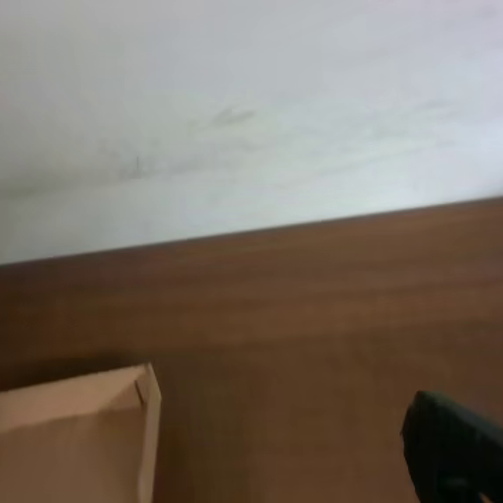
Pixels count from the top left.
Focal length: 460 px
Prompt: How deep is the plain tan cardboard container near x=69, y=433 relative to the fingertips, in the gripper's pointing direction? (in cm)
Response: 26.0 cm

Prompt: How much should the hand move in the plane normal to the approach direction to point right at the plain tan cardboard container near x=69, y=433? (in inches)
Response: Left 4.8 in / down 11.6 in

